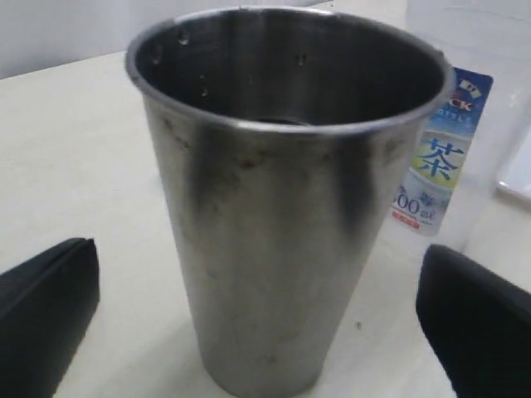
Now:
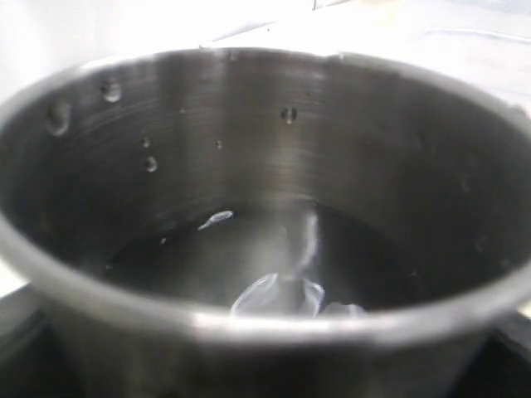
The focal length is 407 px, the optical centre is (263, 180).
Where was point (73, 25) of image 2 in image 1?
out of view
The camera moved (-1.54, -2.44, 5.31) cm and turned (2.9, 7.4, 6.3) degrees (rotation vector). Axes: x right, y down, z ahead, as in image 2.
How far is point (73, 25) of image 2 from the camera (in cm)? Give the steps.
In image 1: out of view, so can't triangulate
Depth ≈ 42.6 cm
